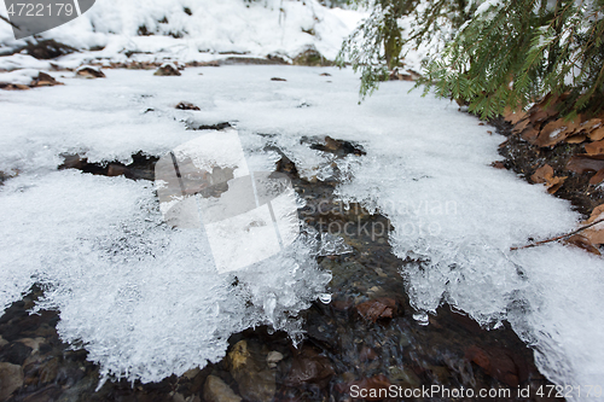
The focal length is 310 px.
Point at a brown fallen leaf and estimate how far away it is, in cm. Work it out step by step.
Position in the image: (556, 132)
Endpoints: (535, 143), (578, 121)
Apparent span = √((578 − 535)² + (143 − 121)²) = 48 px
Real span ≈ 11.1 cm
Distance from the camera = focal length × real span ÷ apparent span = 310 × 11.1 ÷ 48 = 71.7 cm
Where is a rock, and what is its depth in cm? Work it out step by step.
Position in the image: (494, 363)
Endpoints: (468, 348), (518, 379)
Apparent span = √((518 − 468)² + (379 − 348)²) = 59 px
Real span ≈ 7.9 cm
Distance from the camera = focal length × real span ÷ apparent span = 310 × 7.9 ÷ 59 = 41.5 cm
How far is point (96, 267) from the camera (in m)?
0.484
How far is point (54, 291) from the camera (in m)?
0.455
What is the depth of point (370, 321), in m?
0.458
